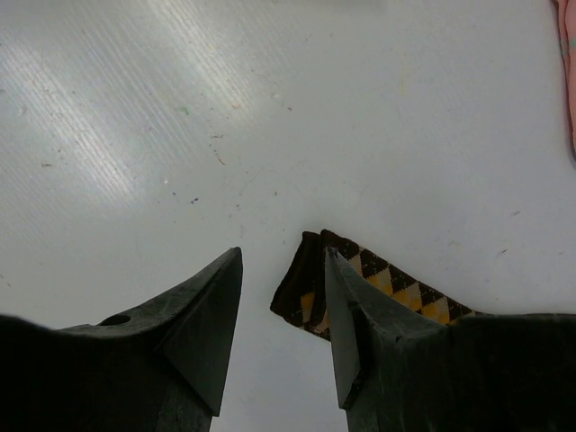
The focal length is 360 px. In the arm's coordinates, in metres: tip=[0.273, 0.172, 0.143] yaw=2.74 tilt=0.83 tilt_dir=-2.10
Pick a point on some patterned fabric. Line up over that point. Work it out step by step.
Patterned fabric: pixel (299, 301)
Where the gripper would land: (267, 227)
Offset right in the picture ≈ 0.025 m
Offset up in the picture ≈ -0.060 m
Picture right, in the arm's axes = (cos(yaw), sin(yaw)) = (cos(2.74), sin(2.74)) = (-0.920, 0.391)
Picture up, in the arm's axes = (-sin(yaw), cos(yaw)) = (-0.391, -0.920)
Move = offset right × picture right + offset up × picture up = 0.025 × (-0.920, 0.391) + (-0.060) × (-0.391, -0.920) = (0.000, 0.065) m
New position = tip + move = (0.273, 0.172) + (0.000, 0.065) = (0.273, 0.237) m
Distance to move = √(0.000² + 0.065²) = 0.065 m
Lined up to begin with (within 0.02 m)? 0.065 ≥ 0.02, so no
